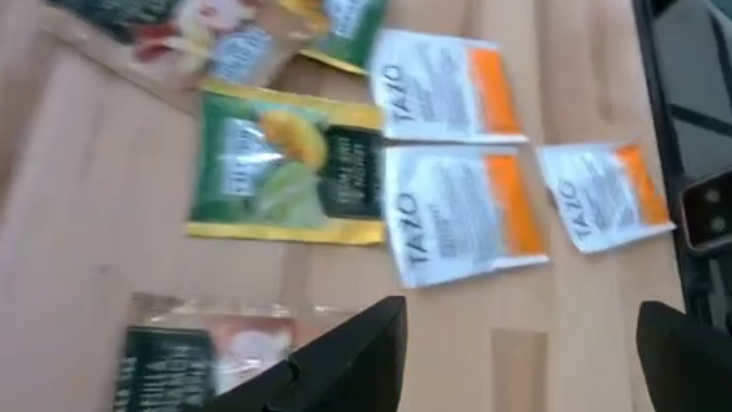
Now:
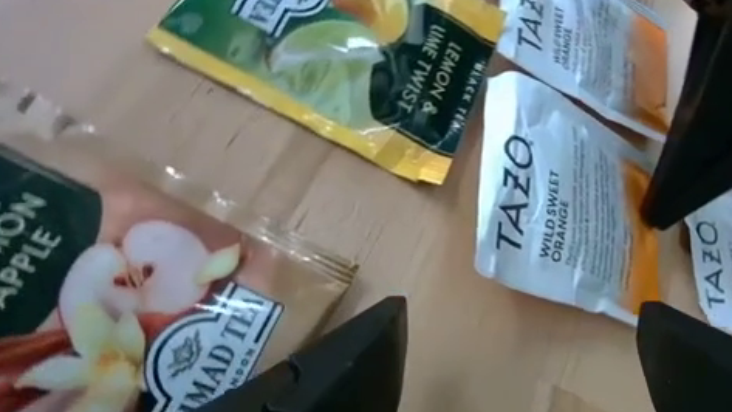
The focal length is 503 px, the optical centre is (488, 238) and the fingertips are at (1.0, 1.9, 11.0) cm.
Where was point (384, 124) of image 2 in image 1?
[335, 218]
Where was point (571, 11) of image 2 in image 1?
[425, 75]
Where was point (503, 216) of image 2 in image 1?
[410, 248]
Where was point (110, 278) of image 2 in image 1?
[233, 372]
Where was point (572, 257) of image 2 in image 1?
[464, 247]
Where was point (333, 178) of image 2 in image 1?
[319, 264]
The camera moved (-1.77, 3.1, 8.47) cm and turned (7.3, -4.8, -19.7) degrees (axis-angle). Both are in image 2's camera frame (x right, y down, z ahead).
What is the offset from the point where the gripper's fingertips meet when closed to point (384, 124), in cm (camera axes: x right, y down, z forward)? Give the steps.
Match in image 1: (335, 218)
Lens distortion: small
Corrected for the turn = (335, 218) rotated by (-7.3, 4.8, 19.7) degrees = (384, 238)
Shift in y = 238 − 124 = 114 px
Pixels from centre = 238 − 238 = 0 px
Depth = (focal length × move down − pixels from centre × move ahead) / shift = (503 × 3.1 − 0 × 8.47) / 114 = (1559.3 − 0) / 114 = 1559.3 / 114 = 13.7 cm
Right of the camera = (x − centre x) × depth / focal length = (384 − 488) × 13.7 / 503 = -2.8 cm
Down from the camera = (y − centre y) × depth / focal length = (124 − 238) × 13.7 / 503 = -3.1 cm
Offset = (right, down, depth) − fingertips = (-2.8, -3.1, 13.7) − (1.0, 1.9, 11.0) = (-3.8, -5.0, 2.7) cm
If I closed now, would that point be between the fingertips? no
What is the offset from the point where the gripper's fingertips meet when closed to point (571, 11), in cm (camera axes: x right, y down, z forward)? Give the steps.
Match in image 1: (425, 75)
Lens distortion: small
Corrected for the turn = (425, 75) rotated by (-7.3, 4.8, 19.7) degrees = (514, 138)
Shift in y = 138 − 11 = 127 px
Pixels from centre = 138 − 238 = -100 px
Depth = (focal length × move down − pixels from centre × move ahead) / shift = (503 × 3.1 − (-100) × 8.47) / 127 = (1559.3 − (-847)) / 127 = 2406.3 / 127 = 18.9 cm
Right of the camera = (x − centre x) × depth / focal length = (571 − 488) × 18.9 / 503 = 3.1 cm
Down from the camera = (y − centre y) × depth / focal length = (11 − 238) × 18.9 / 503 = -8.5 cm
Offset = (right, down, depth) − fingertips = (3.1, -8.5, 18.9) − (1.0, 1.9, 11.0) = (2.1, -10.4, 7.9) cm
If I closed now, would that point be between the fingertips? no
